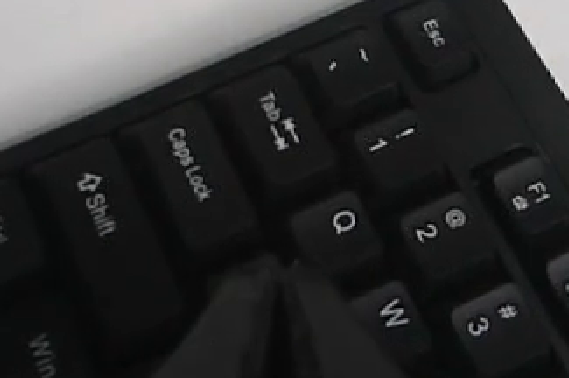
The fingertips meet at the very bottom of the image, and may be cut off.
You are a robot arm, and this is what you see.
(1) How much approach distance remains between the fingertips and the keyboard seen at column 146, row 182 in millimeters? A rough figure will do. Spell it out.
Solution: fifty millimetres
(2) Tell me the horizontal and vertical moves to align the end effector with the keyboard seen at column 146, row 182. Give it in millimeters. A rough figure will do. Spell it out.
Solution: left by twenty-four millimetres / up by seven millimetres
